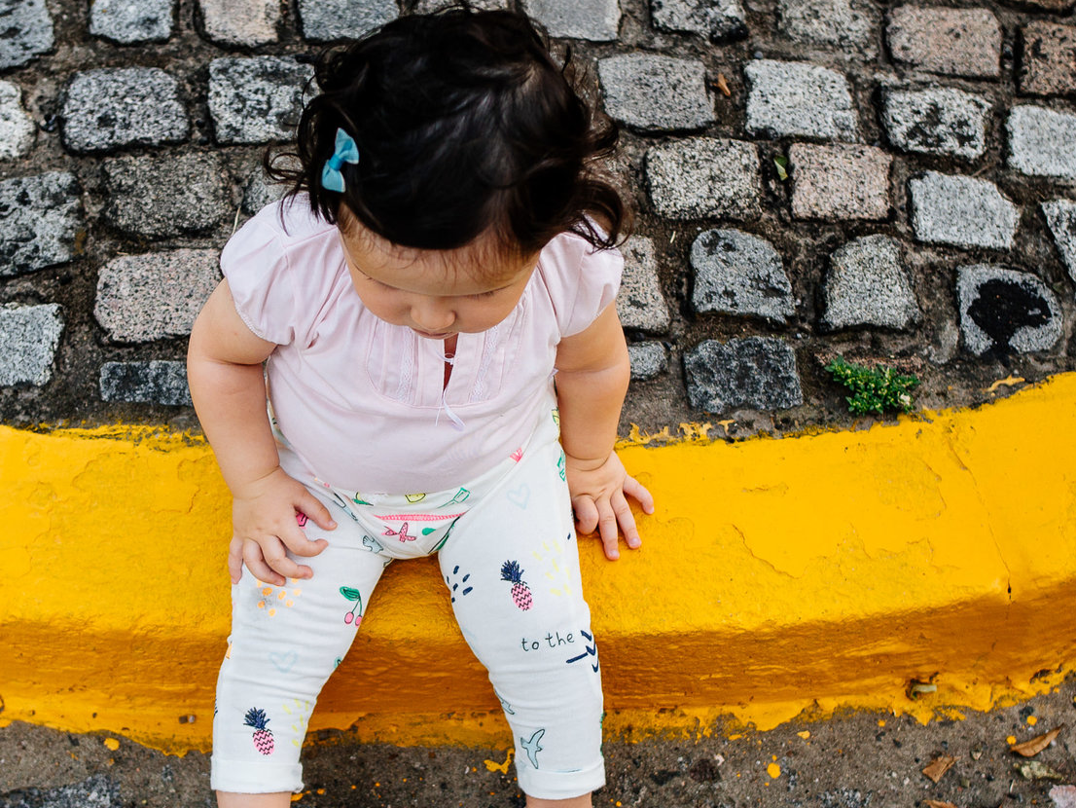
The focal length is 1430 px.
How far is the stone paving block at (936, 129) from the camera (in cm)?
288.3
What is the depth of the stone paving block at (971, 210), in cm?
276.4
